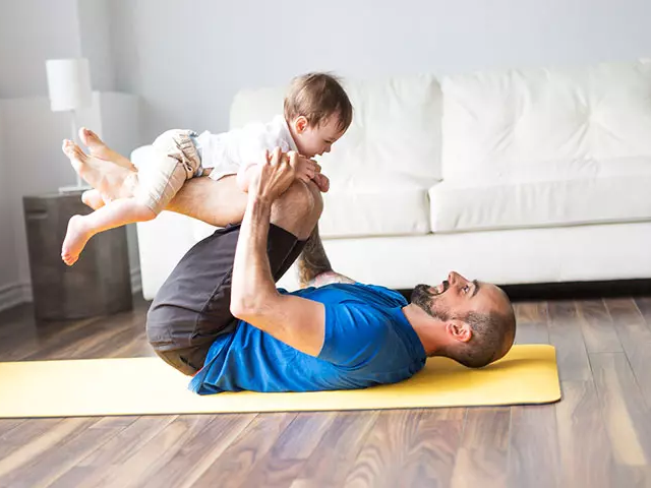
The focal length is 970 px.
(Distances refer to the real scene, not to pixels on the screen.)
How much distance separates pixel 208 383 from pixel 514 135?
7.34ft

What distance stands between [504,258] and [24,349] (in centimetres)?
186

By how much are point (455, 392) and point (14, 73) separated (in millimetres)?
3168

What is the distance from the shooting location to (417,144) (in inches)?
174

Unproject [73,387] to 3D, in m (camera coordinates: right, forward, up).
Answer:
(-0.74, 2.84, -0.42)

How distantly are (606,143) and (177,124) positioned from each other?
2.24m

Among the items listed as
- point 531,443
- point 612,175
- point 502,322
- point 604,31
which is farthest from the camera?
point 604,31

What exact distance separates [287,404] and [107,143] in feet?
8.75

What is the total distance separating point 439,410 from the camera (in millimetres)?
2388

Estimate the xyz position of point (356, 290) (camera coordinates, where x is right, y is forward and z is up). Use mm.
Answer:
(85, 2631, -126)

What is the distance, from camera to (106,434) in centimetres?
238

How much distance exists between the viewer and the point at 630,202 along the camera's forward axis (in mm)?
3717

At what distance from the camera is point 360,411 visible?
7.94ft

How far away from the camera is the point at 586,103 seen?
435 centimetres

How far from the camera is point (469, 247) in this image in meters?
3.84

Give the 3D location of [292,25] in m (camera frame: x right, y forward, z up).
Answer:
(-0.17, 5.01, 1.13)

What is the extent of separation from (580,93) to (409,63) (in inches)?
37.4

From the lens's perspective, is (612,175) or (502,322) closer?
(502,322)

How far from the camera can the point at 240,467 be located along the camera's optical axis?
208 cm

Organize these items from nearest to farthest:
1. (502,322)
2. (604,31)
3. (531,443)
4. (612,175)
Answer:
(531,443) < (502,322) < (612,175) < (604,31)

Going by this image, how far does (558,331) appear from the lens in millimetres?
3288

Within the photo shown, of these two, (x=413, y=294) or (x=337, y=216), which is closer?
(x=413, y=294)

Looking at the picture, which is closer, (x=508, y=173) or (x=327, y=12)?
(x=508, y=173)
